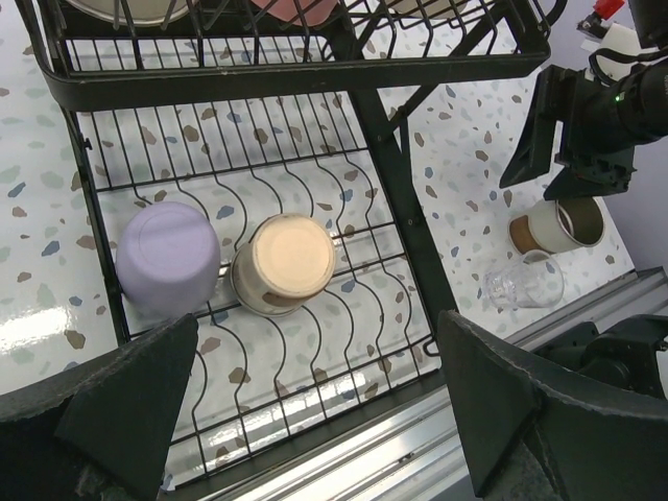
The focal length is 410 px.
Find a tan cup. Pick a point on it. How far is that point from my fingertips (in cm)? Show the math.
Where the fingertips would meet: pixel (318, 321), depth ≈ 14.8 cm
Tan cup: pixel (284, 266), depth ≈ 29.3 cm
Ahead = object depth − fingertip depth = 29.3 − 14.8 = 14.5 cm
Right of the fingertips ≈ -3.2 cm
Down from the fingertips ≈ -1.5 cm
Straight-line distance = √(ahead² + right² + down²) = √(14.5² + (-3.2)² + (-1.5)²) = 14.9 cm
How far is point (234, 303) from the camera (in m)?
0.38
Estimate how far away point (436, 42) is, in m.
0.57
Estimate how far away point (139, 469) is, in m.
0.10
